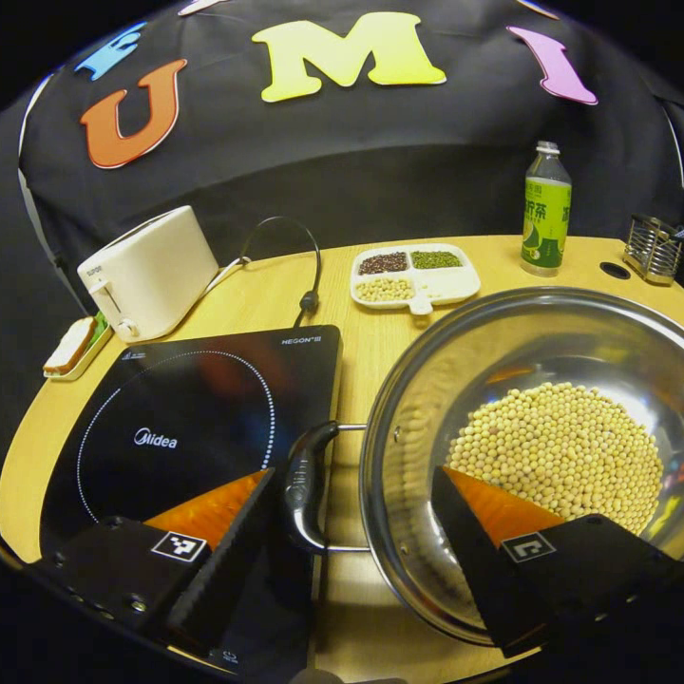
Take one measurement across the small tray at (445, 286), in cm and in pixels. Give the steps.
True span ≈ 15.9 cm
Edge pixels: (350, 279), (479, 279)
Span in pixels = 479 - 350 = 129 px
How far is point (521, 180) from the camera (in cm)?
46.2
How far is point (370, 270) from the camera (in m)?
0.390
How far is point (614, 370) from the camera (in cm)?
18.7
